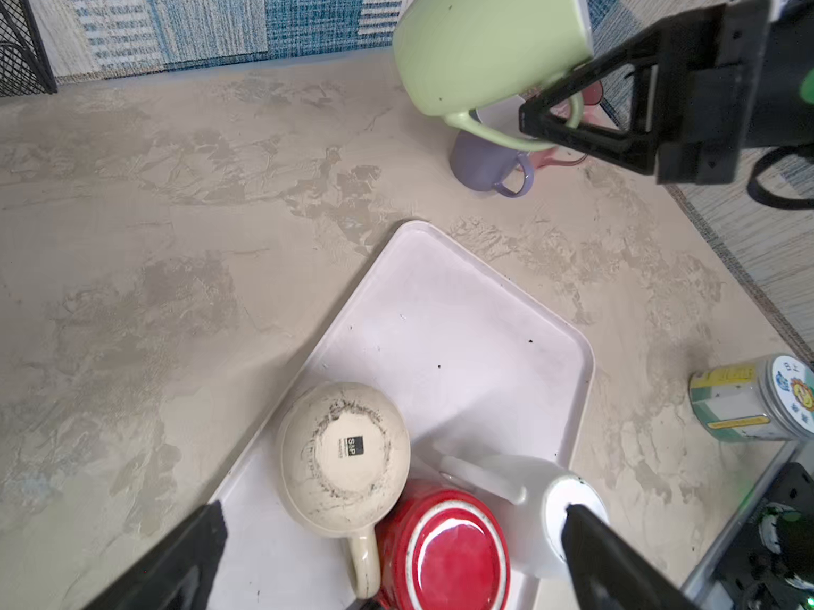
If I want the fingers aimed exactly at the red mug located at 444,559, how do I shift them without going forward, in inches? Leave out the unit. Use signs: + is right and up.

(1.3, -6.3)

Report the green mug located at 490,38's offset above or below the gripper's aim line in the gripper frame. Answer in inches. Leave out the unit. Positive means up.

4.4

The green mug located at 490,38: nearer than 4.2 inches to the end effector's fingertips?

no

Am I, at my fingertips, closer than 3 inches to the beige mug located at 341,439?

no

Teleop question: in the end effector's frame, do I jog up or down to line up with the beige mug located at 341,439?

down

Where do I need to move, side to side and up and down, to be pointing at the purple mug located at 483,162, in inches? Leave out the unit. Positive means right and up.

(4.5, 0.7)

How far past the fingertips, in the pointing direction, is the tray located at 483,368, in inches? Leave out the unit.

9.5

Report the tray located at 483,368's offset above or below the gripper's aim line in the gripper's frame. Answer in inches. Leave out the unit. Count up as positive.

-6.2

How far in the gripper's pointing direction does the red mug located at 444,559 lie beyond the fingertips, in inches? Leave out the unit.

2.7

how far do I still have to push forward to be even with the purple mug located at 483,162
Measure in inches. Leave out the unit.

15.2

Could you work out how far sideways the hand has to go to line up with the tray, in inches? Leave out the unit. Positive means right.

3.9

